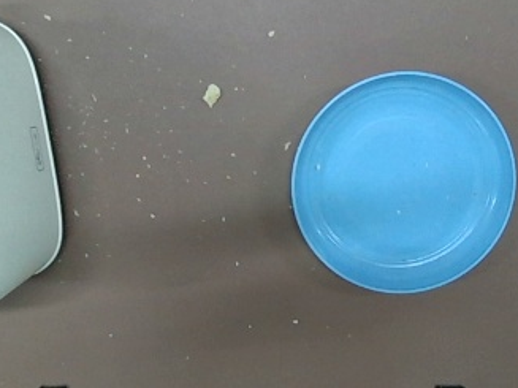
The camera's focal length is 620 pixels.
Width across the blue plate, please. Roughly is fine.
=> My estimate is 20 centimetres.
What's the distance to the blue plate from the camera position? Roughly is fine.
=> I'd say 56 centimetres.
